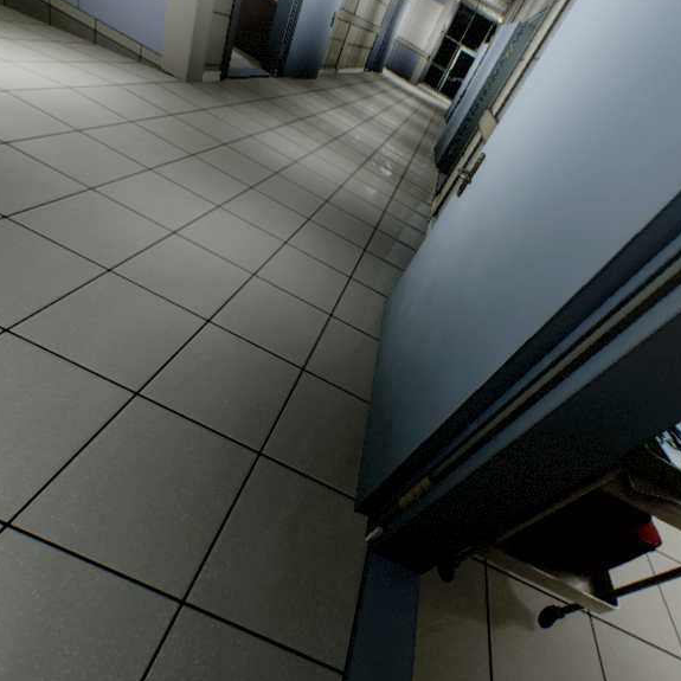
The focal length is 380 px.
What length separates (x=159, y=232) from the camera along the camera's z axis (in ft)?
6.96

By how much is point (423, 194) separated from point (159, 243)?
3672 mm

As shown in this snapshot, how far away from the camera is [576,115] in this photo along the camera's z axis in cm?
106

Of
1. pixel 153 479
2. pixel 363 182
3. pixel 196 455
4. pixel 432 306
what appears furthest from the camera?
pixel 363 182

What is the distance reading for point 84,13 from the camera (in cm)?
390

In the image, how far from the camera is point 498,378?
91cm

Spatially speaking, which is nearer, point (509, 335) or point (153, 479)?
point (509, 335)

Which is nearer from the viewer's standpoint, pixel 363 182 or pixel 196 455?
pixel 196 455

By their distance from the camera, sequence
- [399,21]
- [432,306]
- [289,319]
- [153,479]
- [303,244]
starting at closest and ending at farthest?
[153,479] → [432,306] → [289,319] → [303,244] → [399,21]

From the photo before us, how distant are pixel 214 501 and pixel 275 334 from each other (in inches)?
34.2

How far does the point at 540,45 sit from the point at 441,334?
10.6 ft

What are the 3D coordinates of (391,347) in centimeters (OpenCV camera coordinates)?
(26, 3, 188)

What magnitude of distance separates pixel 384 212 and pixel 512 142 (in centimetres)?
236

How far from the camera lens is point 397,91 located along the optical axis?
11457 millimetres

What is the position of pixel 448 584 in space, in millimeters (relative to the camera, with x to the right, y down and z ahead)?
(398, 895, 1393)

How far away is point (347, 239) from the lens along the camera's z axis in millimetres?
3013

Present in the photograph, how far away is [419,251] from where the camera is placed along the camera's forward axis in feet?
7.18

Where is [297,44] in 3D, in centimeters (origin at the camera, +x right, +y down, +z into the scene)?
(-65, -457, 580)

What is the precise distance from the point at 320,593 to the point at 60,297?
1493 millimetres

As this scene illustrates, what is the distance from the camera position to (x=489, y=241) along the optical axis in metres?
1.27

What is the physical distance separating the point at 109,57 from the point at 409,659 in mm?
5283

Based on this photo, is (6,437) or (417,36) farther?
(417,36)

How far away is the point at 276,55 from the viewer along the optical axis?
5.67 m
